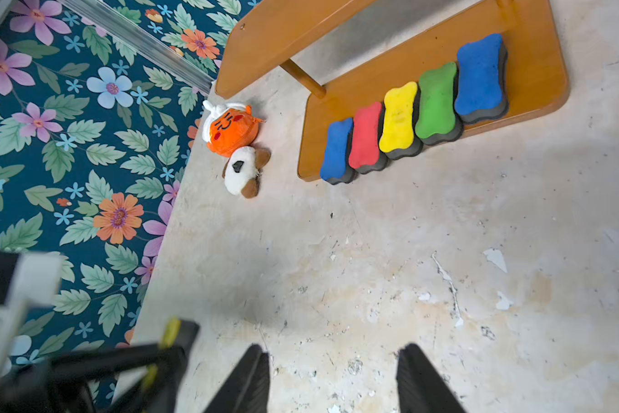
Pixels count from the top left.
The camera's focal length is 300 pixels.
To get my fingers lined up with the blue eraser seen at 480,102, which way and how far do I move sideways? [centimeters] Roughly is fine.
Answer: Right by 13 centimeters.
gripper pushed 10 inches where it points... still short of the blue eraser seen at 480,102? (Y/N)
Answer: N.
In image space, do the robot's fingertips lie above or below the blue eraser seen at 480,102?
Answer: Below.
